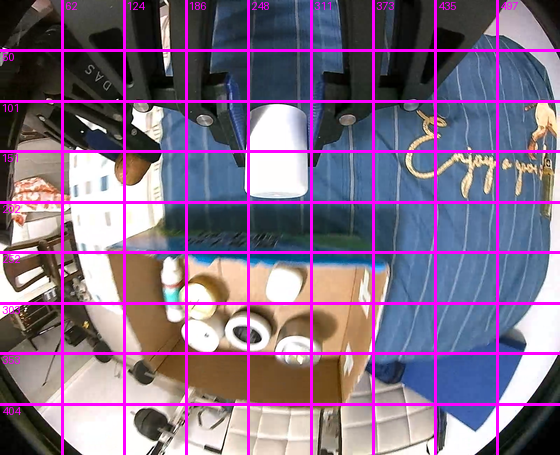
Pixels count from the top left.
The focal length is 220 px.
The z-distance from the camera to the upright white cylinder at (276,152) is 9.3 centimetres.
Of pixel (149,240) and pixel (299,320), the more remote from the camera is pixel (299,320).
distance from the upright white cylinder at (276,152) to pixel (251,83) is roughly 22.6 centimetres
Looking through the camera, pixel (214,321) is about 31.2 centimetres away.
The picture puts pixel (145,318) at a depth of 26.4 centimetres.
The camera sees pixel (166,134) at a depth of 28.4 centimetres.
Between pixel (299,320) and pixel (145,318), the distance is 24.4 centimetres.
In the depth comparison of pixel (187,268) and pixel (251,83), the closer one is pixel (251,83).
